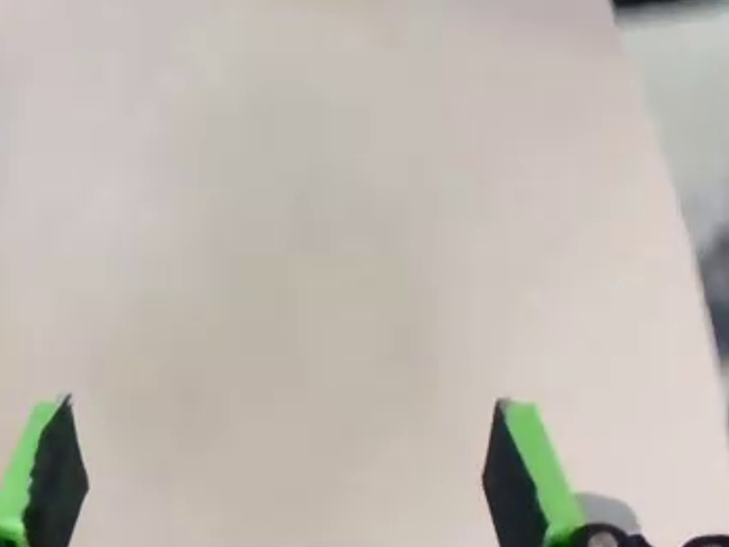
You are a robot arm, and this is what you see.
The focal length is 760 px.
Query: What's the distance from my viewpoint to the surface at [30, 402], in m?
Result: It's 0.308 m away.
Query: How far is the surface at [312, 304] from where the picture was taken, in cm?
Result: Around 33.2 cm.
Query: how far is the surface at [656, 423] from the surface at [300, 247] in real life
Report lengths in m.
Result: It comes to 0.218 m.
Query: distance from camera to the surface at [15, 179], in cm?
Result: Estimated at 29.5 cm.
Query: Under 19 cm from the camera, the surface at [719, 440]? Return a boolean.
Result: False
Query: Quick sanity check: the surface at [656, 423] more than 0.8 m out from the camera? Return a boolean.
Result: False
